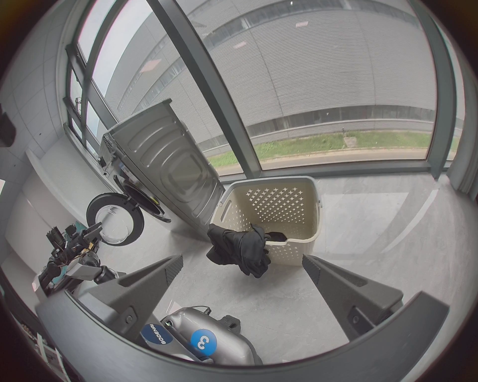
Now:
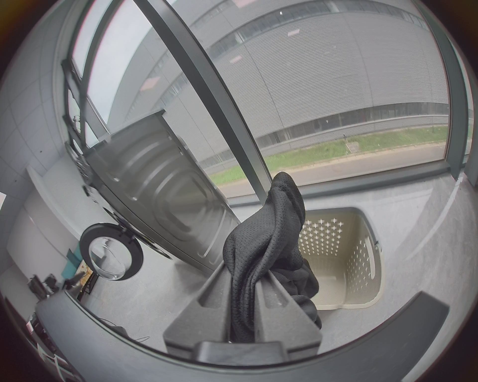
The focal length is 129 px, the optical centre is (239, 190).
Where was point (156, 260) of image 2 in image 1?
[154, 230]
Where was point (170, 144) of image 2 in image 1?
[174, 127]
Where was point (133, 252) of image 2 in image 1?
[135, 219]
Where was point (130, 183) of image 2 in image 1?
[143, 155]
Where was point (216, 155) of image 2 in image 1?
[213, 138]
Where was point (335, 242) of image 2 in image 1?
[299, 209]
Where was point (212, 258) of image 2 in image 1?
[203, 220]
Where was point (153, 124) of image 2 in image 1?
[162, 110]
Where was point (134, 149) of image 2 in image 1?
[147, 130]
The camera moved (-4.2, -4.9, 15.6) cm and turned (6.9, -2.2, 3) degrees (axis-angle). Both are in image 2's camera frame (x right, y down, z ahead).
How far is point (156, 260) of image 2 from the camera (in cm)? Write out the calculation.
Same point in image 1: (154, 230)
Lens distortion: too large to triangulate
Depth by eye ≈ 106.4 cm
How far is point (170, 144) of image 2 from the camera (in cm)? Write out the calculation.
Same point in image 1: (174, 127)
Lens distortion: too large to triangulate
Depth by eye ≈ 48.8 cm
